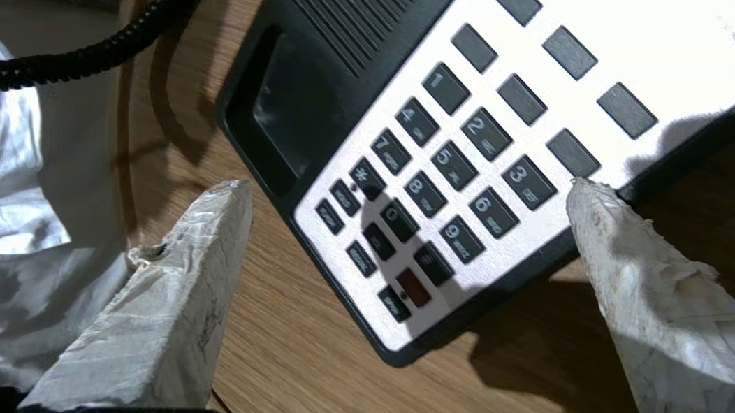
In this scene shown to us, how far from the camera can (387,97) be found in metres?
0.155

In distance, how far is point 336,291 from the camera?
190 mm

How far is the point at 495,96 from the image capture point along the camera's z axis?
0.133 m

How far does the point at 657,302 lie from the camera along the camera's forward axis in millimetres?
77

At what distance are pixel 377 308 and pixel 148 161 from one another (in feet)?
0.698

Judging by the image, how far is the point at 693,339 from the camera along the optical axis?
69 millimetres

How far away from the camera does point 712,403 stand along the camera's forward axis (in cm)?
6.4

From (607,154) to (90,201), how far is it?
67.3cm

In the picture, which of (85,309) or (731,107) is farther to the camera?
(85,309)

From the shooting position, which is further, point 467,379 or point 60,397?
point 467,379

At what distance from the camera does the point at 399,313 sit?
0.566ft

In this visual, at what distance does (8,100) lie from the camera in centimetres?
50.1

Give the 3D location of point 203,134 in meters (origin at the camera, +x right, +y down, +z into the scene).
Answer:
(-0.099, -0.043, 0.270)

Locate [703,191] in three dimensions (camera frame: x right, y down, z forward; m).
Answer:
(0.108, -0.005, 0.141)

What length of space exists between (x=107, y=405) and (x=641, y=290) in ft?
0.291

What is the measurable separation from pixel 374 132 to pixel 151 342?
110mm

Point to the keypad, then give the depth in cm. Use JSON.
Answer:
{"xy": [445, 167], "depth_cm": 14.8}

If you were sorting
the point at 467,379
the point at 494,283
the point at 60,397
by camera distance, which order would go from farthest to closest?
the point at 467,379, the point at 494,283, the point at 60,397
